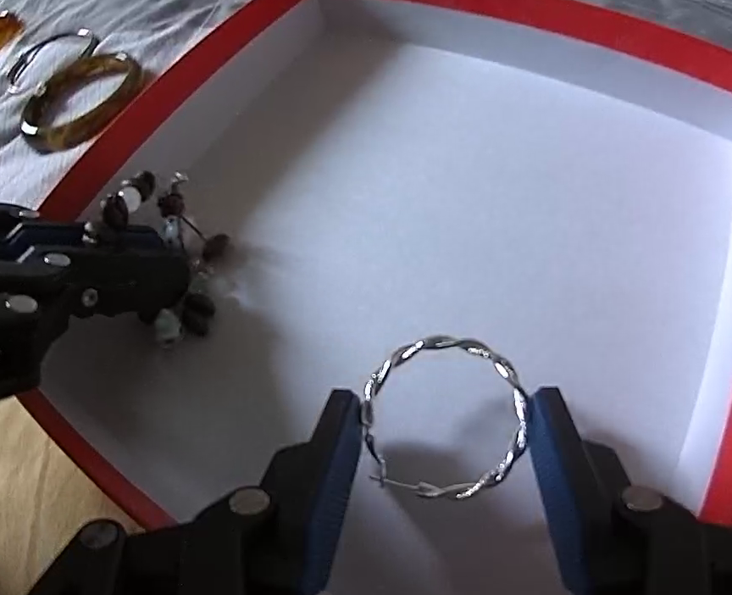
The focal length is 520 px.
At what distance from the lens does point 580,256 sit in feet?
0.483

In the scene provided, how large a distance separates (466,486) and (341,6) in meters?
0.207

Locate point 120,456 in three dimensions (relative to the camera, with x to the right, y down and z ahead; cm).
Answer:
(-7.0, 4.5, 13.0)

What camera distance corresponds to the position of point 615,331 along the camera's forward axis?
132mm

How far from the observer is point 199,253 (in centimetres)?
16.6

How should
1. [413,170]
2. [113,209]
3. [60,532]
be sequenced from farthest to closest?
[413,170] → [113,209] → [60,532]

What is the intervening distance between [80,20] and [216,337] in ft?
1.029

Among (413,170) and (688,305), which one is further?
(413,170)

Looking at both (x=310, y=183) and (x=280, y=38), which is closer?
(x=310, y=183)

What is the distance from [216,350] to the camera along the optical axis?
0.146 m

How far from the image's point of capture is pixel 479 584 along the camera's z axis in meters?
0.104

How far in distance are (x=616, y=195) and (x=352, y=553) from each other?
0.137m

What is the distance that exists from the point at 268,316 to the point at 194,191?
0.065 metres

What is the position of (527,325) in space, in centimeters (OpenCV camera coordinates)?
(4.4, 0.8, 13.7)

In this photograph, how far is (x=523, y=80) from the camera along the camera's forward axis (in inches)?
7.66

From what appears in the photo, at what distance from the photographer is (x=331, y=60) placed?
0.218 metres

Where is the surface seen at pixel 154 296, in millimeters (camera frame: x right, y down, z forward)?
(-62, 0, 143)

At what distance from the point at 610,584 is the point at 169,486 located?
0.108m

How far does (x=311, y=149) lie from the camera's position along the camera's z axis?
0.187m

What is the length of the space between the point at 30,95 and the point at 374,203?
0.236 metres

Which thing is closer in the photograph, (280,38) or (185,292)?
(185,292)

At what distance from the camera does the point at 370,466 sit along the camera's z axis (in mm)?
123

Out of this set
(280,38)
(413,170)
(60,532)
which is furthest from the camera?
(280,38)
